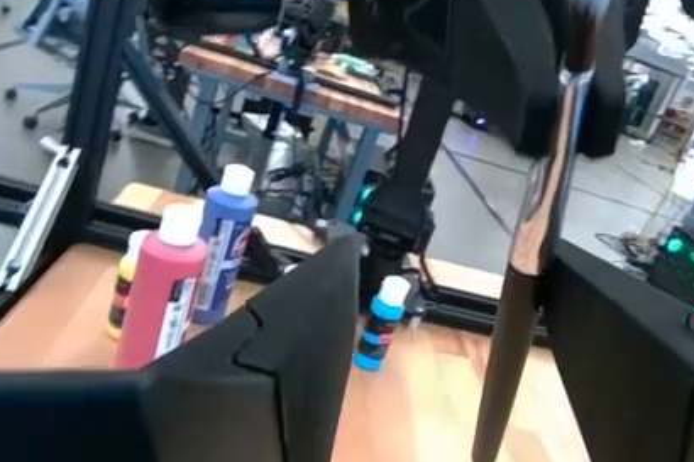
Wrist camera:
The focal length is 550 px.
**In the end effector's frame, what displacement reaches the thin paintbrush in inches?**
right 0.5, then up 0.5, then back 0.5

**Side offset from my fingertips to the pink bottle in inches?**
left 7.1

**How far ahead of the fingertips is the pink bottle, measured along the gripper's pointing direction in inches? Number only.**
10.4

